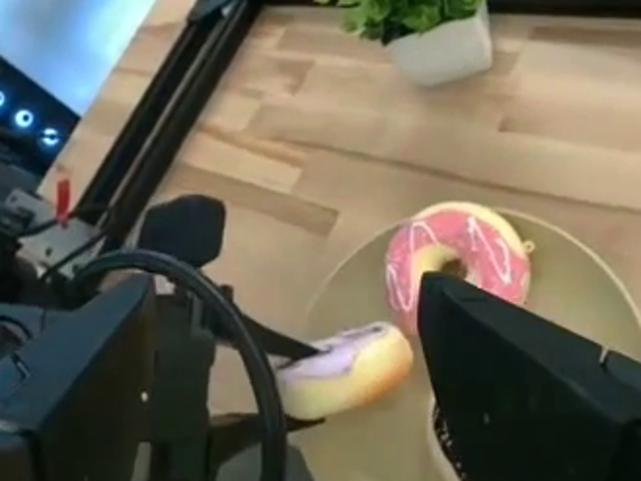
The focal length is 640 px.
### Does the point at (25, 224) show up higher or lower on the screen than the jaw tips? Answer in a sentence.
The point at (25, 224) is higher in the picture.

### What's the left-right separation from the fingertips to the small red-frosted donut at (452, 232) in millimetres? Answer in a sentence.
Lining my fingers up with the small red-frosted donut at (452, 232) takes a sideways move of 111 mm to the right.

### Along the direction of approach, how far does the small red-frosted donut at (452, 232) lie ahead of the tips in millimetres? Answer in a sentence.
The along-axis distance from the fingertips to the small red-frosted donut at (452, 232) works out to 237 mm.

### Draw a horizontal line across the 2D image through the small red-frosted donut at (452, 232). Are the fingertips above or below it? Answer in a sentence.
In the 2D image, the fingertips are below the small red-frosted donut at (452, 232).

